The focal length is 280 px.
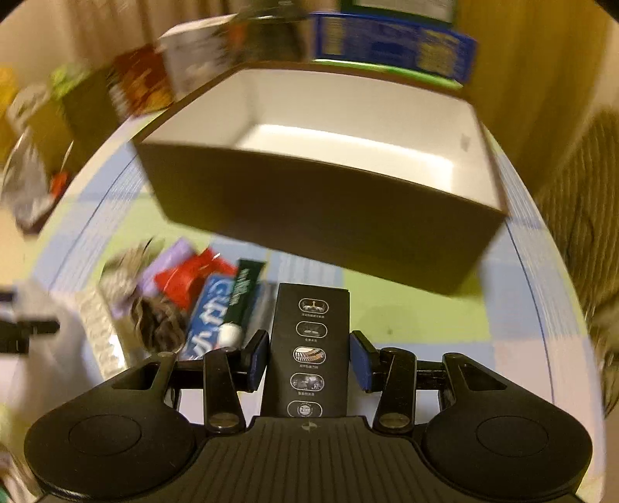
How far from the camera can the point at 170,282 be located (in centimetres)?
24.0

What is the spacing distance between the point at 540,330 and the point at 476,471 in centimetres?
30.1

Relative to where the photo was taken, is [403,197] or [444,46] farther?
[444,46]

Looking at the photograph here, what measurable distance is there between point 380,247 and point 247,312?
0.399 feet

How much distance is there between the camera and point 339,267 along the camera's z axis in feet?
0.937

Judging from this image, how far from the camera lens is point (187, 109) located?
29.5 cm

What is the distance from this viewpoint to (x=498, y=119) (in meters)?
0.601

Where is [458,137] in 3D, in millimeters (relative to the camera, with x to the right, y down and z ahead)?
(202, -177, 325)

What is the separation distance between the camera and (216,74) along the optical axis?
1.468ft

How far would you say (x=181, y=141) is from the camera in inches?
12.08

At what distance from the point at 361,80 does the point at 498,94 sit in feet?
1.703

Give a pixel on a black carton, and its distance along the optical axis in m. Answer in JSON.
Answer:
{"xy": [308, 350], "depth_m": 0.124}

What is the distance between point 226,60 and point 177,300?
0.462m

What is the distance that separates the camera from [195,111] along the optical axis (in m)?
0.312

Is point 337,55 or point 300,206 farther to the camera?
point 337,55

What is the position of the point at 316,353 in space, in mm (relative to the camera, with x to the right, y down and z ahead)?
(3, 37, 124)

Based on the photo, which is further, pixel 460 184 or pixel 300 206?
pixel 460 184

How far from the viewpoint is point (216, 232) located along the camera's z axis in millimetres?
307
